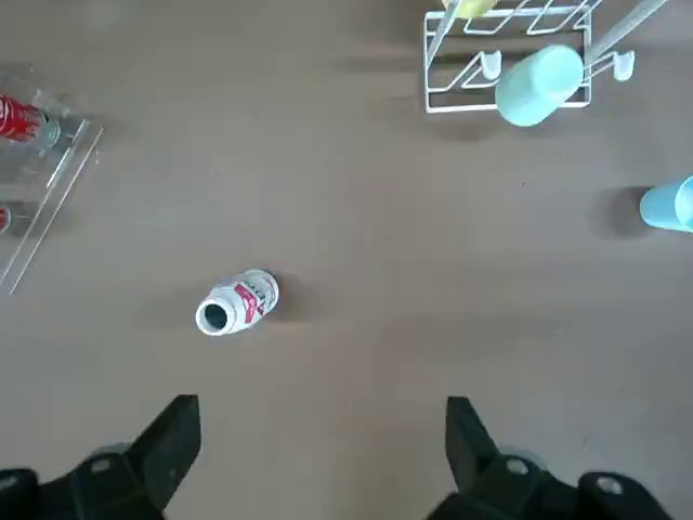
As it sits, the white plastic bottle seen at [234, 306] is 19 cm tall.
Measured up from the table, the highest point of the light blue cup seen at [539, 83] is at 16 cm.
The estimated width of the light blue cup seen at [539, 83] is 6 cm.
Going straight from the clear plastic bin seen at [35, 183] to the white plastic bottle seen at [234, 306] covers 41 cm.
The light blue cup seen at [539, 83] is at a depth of 44 cm.
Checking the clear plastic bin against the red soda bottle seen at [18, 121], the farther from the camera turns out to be the clear plastic bin.
